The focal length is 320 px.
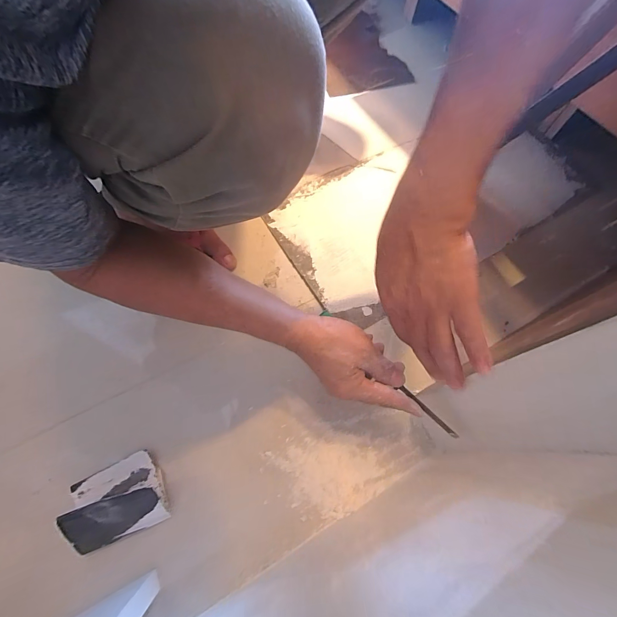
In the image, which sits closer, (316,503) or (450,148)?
(450,148)

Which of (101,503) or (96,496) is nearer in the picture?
(101,503)

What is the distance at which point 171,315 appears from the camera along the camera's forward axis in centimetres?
33.4

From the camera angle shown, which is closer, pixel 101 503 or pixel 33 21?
pixel 33 21

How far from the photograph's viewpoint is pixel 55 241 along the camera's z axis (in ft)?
0.80

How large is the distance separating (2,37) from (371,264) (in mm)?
453

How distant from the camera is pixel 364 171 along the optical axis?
2.015 ft

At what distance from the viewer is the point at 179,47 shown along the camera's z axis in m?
0.16

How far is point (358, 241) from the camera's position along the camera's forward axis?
54.5cm

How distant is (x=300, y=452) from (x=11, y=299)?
0.48 m

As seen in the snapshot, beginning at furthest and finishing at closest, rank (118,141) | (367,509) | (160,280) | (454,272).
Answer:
(367,509) > (160,280) > (454,272) > (118,141)

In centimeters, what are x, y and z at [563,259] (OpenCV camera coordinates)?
(45.9, -8.8, 57.2)

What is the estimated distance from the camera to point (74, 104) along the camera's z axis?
19.4 cm

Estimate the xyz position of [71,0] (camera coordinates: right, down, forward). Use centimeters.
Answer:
(-11.4, -14.8, 15.3)

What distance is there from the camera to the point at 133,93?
176 mm

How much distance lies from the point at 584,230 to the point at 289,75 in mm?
653

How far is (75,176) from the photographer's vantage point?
223mm

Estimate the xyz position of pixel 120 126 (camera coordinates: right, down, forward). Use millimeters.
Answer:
(-111, -107, 187)

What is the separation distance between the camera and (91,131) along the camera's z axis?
0.20m

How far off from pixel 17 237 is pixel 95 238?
0.05 metres

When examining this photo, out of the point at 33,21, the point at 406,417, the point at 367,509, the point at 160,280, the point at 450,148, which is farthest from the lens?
the point at 406,417

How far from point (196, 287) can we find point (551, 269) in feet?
1.98

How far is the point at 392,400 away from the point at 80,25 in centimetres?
36.7
